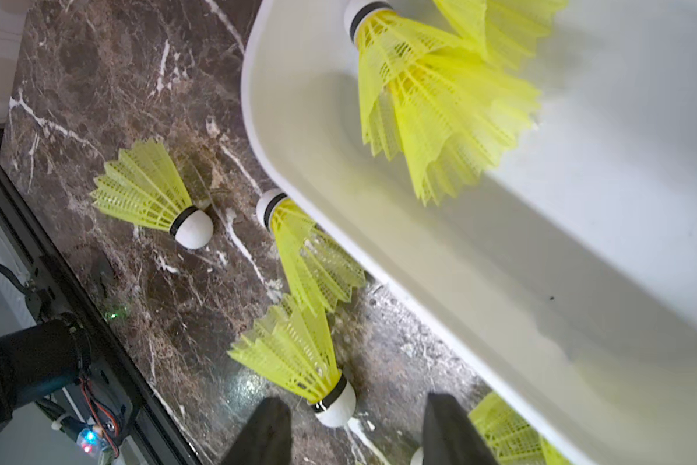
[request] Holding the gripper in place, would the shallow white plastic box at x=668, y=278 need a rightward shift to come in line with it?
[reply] No.
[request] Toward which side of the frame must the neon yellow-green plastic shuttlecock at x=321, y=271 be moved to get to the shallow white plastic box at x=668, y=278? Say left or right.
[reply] Right.
